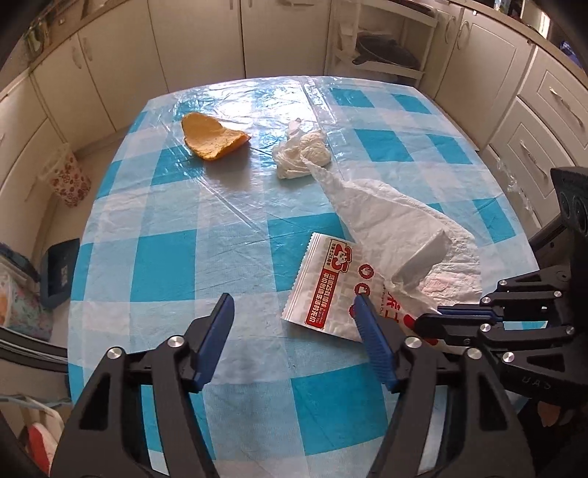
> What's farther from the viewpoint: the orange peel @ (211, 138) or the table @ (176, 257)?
orange peel
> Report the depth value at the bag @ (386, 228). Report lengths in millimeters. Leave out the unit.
121
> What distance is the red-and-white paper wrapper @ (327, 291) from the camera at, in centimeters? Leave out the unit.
14.2
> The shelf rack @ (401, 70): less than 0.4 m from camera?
No
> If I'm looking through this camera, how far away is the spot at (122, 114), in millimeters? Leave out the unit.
773
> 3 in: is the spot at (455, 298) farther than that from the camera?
Yes
